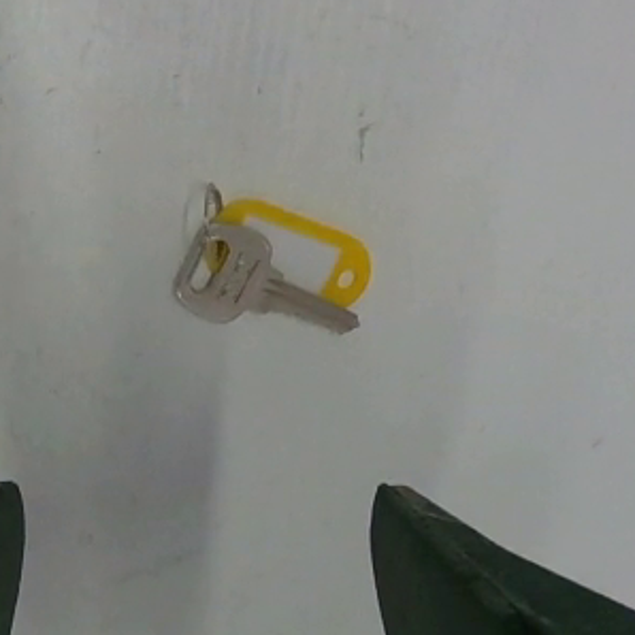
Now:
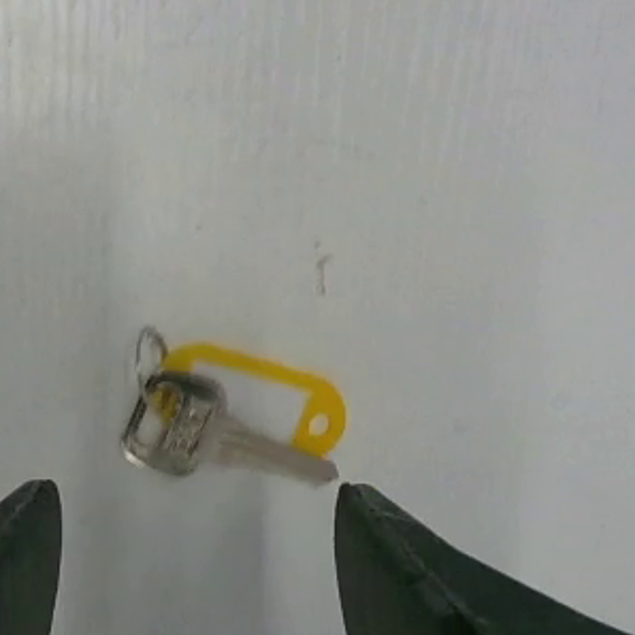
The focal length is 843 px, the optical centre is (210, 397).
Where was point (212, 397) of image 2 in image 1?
[258, 249]
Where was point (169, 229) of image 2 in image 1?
[232, 90]
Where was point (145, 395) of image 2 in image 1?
[200, 245]
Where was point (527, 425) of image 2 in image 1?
[520, 287]
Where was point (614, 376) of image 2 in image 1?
[597, 246]
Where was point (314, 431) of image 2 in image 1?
[341, 284]
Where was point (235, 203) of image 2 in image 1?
[293, 69]
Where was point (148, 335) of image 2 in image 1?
[207, 190]
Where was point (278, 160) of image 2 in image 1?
[334, 30]
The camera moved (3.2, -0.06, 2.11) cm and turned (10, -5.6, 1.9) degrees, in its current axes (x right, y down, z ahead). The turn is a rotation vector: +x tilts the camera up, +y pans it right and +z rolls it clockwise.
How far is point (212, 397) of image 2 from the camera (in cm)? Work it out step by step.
In image 1: (258, 249)
Lens distortion: small
Corrected for the turn = (258, 249) rotated by (-10, 5.6, -1.9) degrees = (338, 394)
Disparity in x = 338 − 212 = 126 px
Pixels from centre = 338 − 210 = 128 px
Depth = (focal length × move right − pixels from centre × move ahead) / disparity = (843 × 3.2 − 128 × 2.11) / 126 = (2697.6 − 270.08) / 126 = 2427.52 / 126 = 19.3 cm
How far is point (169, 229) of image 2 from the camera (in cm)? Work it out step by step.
In image 1: (232, 90)
Lens distortion: small
Corrected for the turn = (232, 90) rotated by (-10, 5.6, -1.9) degrees = (305, 245)
Disparity in x = 305 − 169 = 136 px
Pixels from centre = 305 − 210 = 95 px
Depth = (focal length × move right − pixels from centre × move ahead) / disparity = (843 × 3.2 − 95 × 2.11) / 136 = (2697.6 − 200.45) / 136 = 2497.15 / 136 = 18.4 cm
